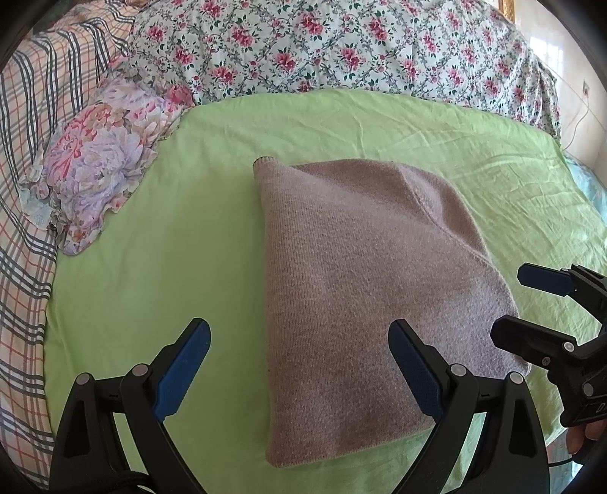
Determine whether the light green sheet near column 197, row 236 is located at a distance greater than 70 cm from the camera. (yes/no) no
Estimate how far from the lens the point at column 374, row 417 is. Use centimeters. 12.0 cm
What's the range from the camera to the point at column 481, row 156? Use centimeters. 34.0 cm
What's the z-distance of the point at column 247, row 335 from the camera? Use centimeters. 20.0 cm
